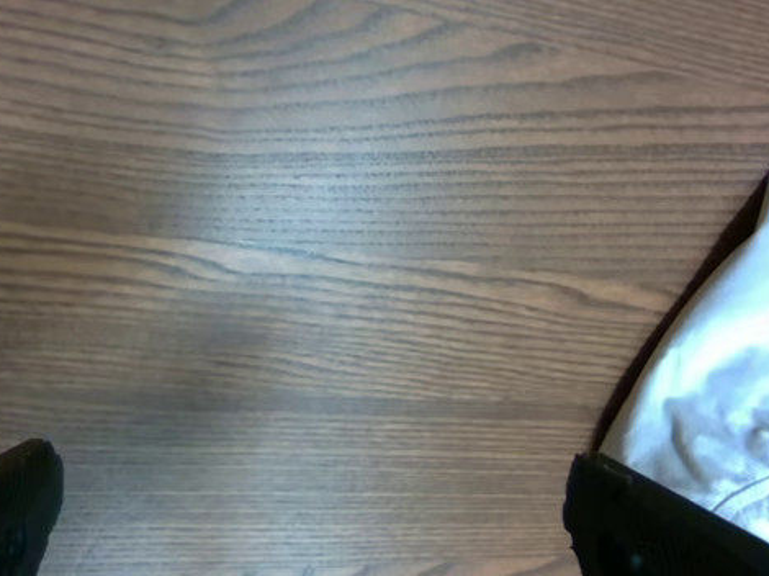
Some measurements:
<question>In order to align with the cloth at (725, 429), should the arm translate left or right?
(1) left (2) right</question>
<answer>(2)</answer>
